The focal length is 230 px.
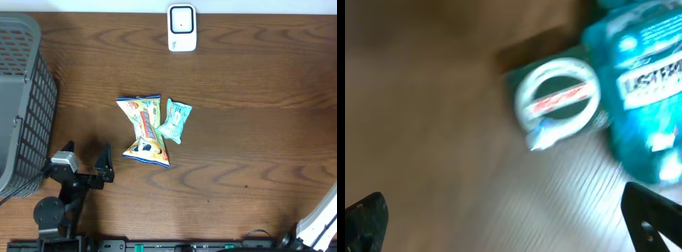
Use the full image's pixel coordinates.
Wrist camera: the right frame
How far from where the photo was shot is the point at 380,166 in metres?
0.21

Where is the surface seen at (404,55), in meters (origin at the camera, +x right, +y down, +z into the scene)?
(-0.091, -0.059, 0.187)

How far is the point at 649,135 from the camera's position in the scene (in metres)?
0.18

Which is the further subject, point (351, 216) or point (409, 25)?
point (409, 25)

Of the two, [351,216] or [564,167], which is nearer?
[351,216]

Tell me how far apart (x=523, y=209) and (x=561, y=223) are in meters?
0.04

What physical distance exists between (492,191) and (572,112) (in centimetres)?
10.4

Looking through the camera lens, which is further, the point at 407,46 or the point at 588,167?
the point at 588,167

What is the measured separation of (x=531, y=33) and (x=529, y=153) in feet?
0.34

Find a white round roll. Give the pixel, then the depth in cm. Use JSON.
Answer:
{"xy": [557, 100], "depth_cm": 18.7}

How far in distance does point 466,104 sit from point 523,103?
0.05 meters

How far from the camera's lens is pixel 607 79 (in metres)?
0.18

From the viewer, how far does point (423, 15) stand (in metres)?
0.18

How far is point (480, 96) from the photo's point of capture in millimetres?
198

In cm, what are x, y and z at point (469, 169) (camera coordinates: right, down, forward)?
(-4.1, 4.1, 21.3)

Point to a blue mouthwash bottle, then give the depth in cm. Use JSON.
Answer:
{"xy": [656, 91], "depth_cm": 17.3}

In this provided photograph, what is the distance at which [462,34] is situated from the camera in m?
0.19

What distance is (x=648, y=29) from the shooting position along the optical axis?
0.16 meters

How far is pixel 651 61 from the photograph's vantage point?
0.548 ft
